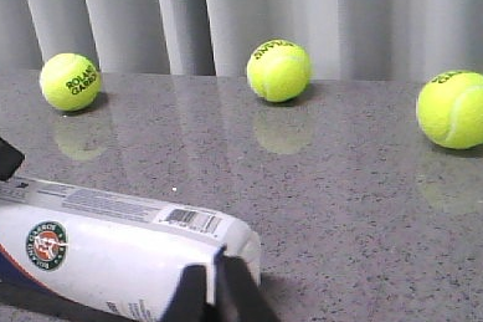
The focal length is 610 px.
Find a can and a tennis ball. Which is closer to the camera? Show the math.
Can: at (106, 251), depth ~ 36.0 cm
Tennis ball: at (460, 103), depth ~ 49.1 cm
Comparison: 36.0 < 49.1
Closer: can
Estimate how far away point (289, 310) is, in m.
0.382
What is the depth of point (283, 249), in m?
0.437
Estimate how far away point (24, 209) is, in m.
0.397
